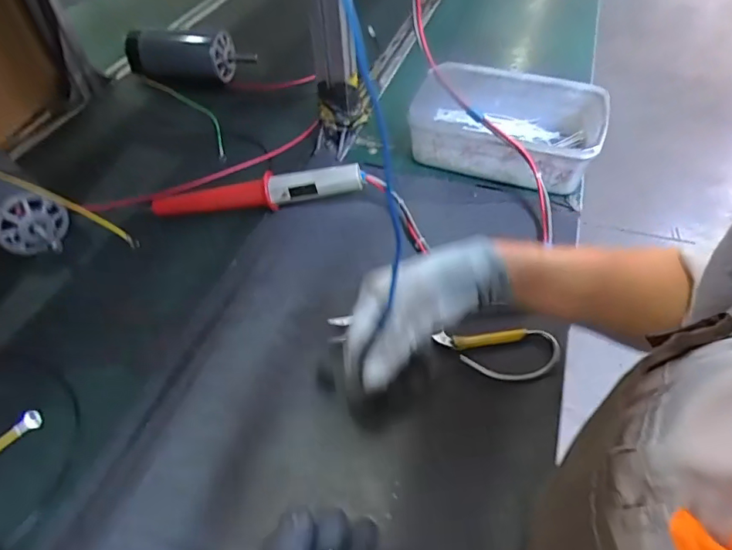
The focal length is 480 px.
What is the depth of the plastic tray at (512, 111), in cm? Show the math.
Edge pixels: (409, 107), (603, 144)
True size across the line of sight ≈ 24.5 cm
Size in pixels = sqrt((603 - 409)^2 + (144 - 107)^2) = 197 px
Depth = focal length * true size / size in pixels = 480 * 24.5 / 197 = 59.7 cm
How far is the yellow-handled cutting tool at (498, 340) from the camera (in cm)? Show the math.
Edge pixels: (436, 343), (556, 338)
True size across the line of sight ≈ 10.6 cm
Size in pixels = sqrt((556 - 436)^2 + (343 - 338)^2) = 120 px
Depth = focal length * true size / size in pixels = 480 * 10.6 / 120 = 42.4 cm
